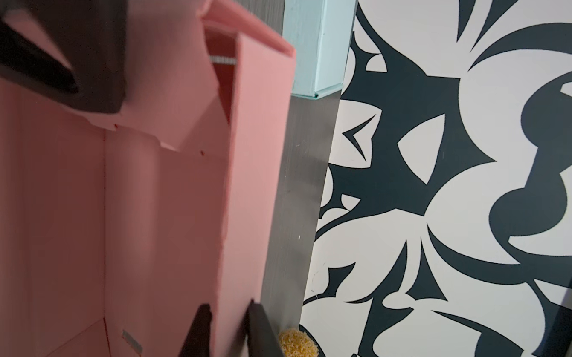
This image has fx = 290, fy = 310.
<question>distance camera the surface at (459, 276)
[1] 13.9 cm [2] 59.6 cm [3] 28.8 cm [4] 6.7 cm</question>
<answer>[2] 59.6 cm</answer>
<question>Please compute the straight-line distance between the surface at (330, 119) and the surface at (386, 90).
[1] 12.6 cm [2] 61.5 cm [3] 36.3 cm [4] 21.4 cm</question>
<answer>[1] 12.6 cm</answer>
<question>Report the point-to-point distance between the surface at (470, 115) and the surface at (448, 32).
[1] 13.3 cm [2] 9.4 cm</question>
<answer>[1] 13.3 cm</answer>
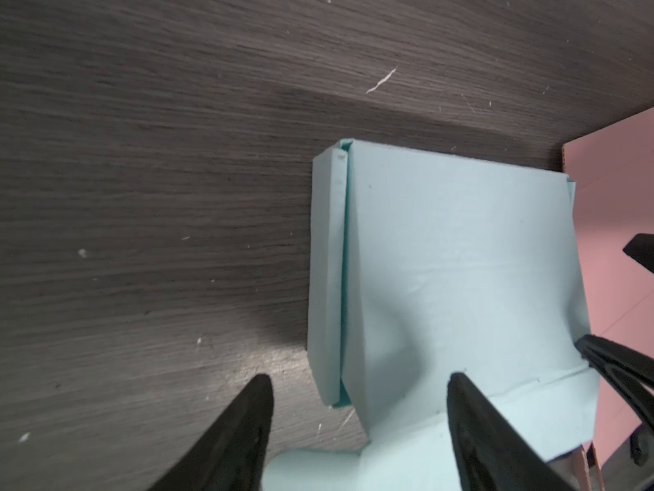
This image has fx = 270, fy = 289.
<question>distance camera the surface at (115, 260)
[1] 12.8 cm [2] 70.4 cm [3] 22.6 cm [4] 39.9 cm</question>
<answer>[1] 12.8 cm</answer>
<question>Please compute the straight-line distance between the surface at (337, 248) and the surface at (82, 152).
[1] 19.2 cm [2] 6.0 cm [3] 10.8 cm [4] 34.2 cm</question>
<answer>[3] 10.8 cm</answer>
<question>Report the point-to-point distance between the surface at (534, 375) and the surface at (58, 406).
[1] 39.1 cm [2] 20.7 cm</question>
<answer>[2] 20.7 cm</answer>
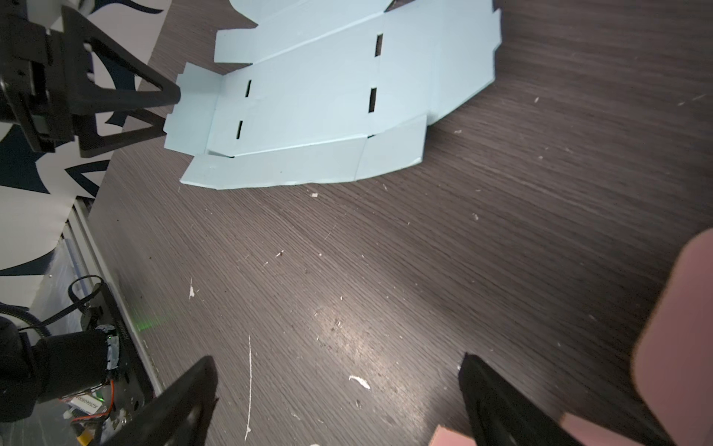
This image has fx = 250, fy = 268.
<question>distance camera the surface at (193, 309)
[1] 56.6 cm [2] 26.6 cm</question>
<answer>[2] 26.6 cm</answer>
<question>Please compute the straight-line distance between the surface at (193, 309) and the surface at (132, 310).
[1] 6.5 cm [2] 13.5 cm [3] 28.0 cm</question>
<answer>[2] 13.5 cm</answer>
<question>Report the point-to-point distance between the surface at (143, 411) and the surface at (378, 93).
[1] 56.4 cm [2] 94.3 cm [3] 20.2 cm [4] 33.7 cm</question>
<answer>[3] 20.2 cm</answer>
